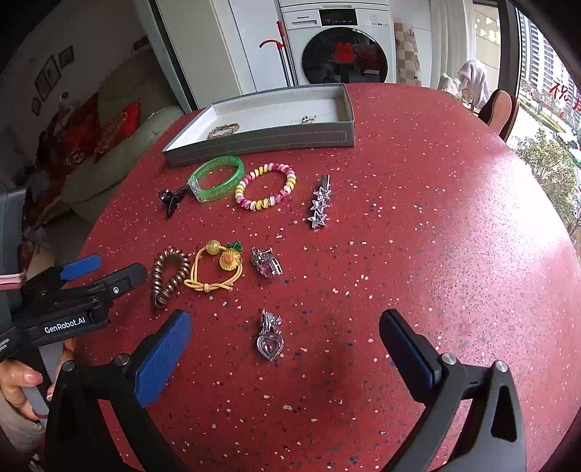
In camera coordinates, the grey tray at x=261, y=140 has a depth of 0.263 meters.
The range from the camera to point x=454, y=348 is 0.108 meters.
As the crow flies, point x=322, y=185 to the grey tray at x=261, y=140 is 0.116 meters.
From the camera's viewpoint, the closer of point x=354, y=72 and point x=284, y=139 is point x=284, y=139.
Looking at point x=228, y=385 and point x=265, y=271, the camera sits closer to point x=228, y=385.
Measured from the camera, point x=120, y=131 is 0.957 meters away.
